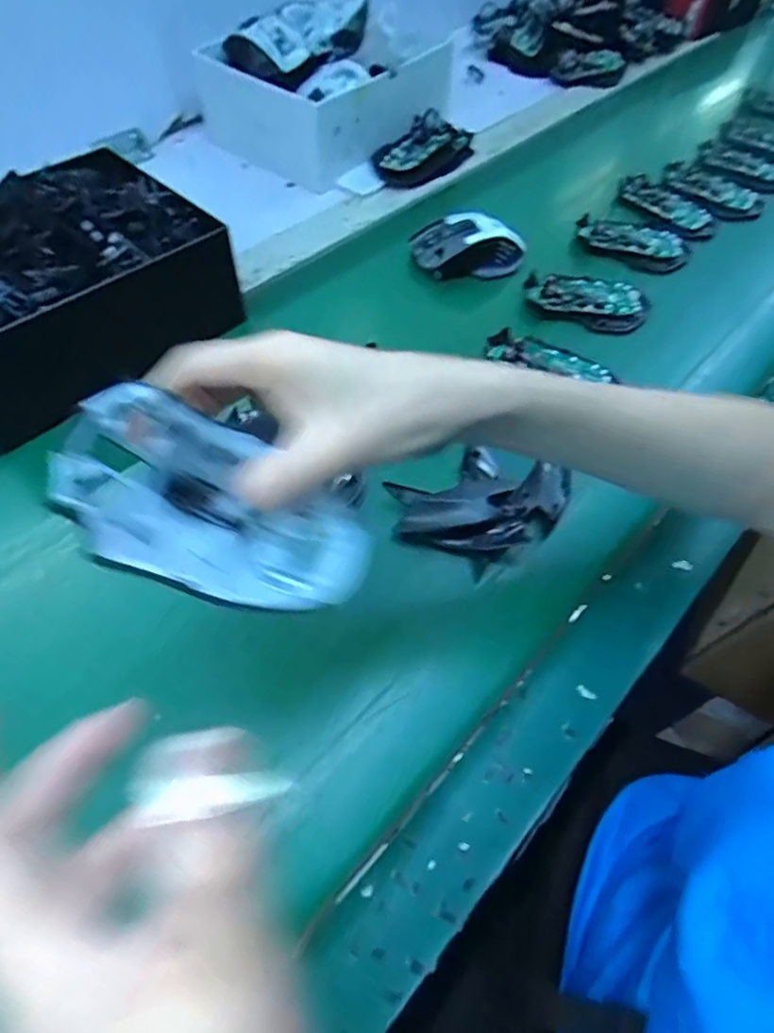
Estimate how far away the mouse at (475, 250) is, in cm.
57.8
